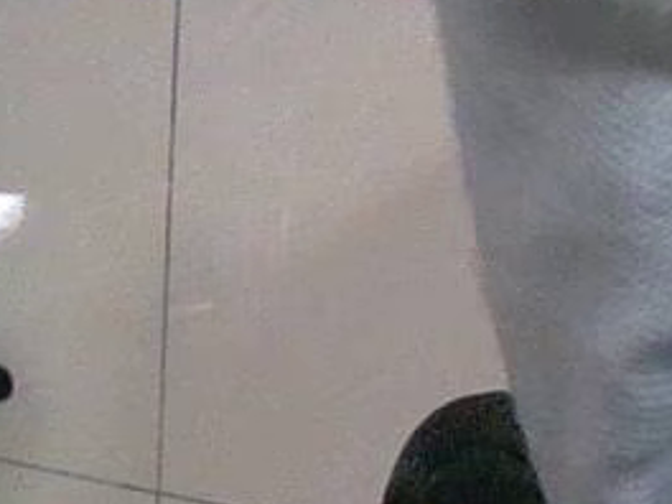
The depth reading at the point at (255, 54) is 85.4 cm.
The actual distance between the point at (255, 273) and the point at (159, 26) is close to 21.4 cm.
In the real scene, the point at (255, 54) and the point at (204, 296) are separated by 19.9 cm, point to point.
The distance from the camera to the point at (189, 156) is 88.3 cm.
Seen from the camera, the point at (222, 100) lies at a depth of 86.8 cm.
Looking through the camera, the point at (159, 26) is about 88.9 cm away.
